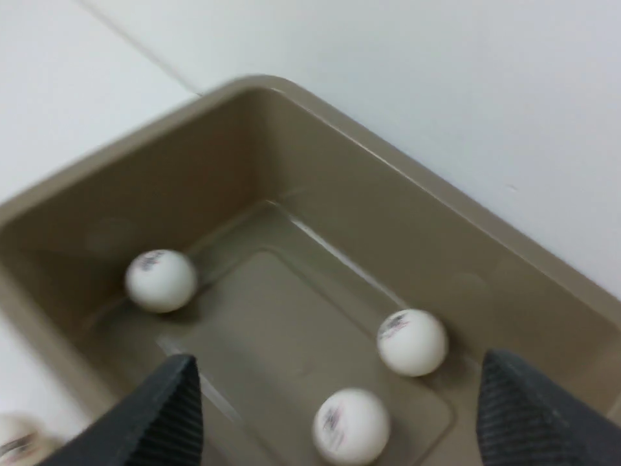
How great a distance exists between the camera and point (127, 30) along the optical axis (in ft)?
1.875

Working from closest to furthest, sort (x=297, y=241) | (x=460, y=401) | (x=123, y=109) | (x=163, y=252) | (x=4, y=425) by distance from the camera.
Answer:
(x=4, y=425), (x=460, y=401), (x=163, y=252), (x=297, y=241), (x=123, y=109)

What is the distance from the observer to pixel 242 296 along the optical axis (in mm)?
388

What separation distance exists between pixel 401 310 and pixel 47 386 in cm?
21.4

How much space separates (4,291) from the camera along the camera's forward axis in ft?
0.924

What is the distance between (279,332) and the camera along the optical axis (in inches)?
14.65

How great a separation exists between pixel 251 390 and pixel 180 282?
7.9 centimetres

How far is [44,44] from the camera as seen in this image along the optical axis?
55.3 centimetres

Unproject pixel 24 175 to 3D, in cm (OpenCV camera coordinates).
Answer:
(-21.7, -4.3, 45.1)

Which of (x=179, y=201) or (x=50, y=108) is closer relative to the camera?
(x=179, y=201)

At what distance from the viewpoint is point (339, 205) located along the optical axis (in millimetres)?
398

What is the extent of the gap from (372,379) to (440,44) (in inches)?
7.68

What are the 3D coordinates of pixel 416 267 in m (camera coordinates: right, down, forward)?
(0.067, 0.022, 0.372)

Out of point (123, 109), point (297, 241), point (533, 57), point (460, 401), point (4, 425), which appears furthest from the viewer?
point (123, 109)

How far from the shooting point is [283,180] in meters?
0.429

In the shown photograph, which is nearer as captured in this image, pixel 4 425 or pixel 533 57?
pixel 533 57

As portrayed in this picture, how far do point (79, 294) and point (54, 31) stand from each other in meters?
0.321

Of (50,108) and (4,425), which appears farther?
(50,108)

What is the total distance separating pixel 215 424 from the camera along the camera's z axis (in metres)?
0.335

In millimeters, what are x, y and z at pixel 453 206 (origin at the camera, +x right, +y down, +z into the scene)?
(79, -15, 325)

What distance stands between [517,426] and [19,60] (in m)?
0.562

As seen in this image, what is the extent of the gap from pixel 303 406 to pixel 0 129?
33.7 centimetres

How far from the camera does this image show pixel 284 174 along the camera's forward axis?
1.397 ft
